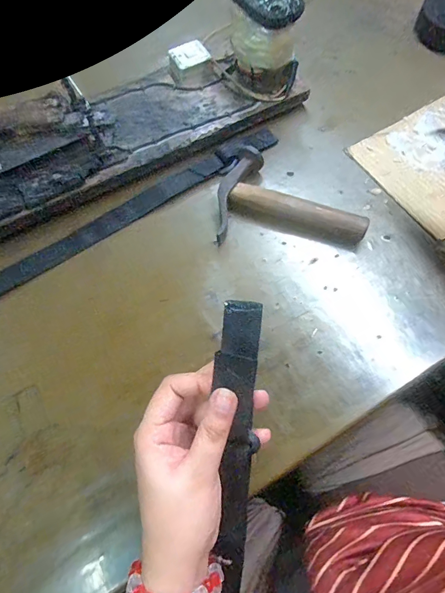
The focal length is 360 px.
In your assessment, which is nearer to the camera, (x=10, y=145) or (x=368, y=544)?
(x=368, y=544)

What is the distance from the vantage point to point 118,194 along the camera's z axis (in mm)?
426

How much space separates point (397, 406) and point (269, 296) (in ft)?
0.770

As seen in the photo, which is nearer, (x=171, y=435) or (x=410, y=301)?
(x=171, y=435)

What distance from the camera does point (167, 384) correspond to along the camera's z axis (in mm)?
237

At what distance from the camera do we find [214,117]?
17.69 inches

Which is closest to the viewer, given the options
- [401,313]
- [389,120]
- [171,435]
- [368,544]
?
[171,435]

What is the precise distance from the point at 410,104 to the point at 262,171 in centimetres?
22.3

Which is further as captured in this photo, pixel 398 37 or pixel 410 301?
pixel 398 37

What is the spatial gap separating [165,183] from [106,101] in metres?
0.138

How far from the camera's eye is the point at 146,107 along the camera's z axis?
0.453 meters

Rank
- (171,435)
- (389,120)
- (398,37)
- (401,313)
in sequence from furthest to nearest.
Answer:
(398,37) → (389,120) → (401,313) → (171,435)

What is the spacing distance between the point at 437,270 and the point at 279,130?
0.840 feet

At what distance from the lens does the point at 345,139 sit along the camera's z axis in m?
0.461

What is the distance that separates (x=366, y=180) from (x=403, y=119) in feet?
0.347

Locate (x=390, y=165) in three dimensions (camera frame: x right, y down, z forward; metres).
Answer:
(0.202, -0.158, 0.437)

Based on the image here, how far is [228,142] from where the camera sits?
0.444 metres

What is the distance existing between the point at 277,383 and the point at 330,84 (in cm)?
41.0

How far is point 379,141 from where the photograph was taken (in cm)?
45.1

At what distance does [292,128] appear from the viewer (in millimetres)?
472

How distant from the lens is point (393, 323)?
1.184 ft

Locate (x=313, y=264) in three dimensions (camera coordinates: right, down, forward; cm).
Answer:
(9.8, -3.4, 39.0)

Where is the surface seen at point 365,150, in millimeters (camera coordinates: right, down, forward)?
(177, -180, 447)
